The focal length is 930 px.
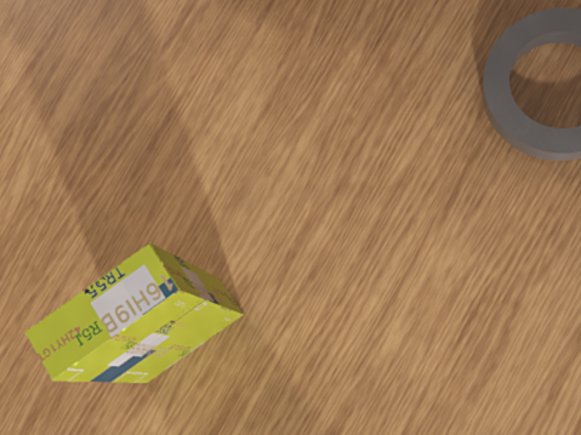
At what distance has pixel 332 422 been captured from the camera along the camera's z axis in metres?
0.716

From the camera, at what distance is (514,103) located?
714mm

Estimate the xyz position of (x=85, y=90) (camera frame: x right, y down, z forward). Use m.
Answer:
(-0.177, -0.110, 0.796)

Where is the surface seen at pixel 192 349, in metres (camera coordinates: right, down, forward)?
(-0.078, 0.105, 0.736)

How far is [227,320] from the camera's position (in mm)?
720

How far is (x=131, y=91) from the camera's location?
2.588ft

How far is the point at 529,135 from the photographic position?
70.8cm

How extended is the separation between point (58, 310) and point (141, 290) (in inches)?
2.11

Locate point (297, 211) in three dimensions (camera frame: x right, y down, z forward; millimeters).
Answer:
(6, -5, 749)

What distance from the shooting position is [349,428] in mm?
713

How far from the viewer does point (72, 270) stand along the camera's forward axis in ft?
2.521

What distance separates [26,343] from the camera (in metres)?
0.763

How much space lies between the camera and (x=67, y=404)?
29.49 inches
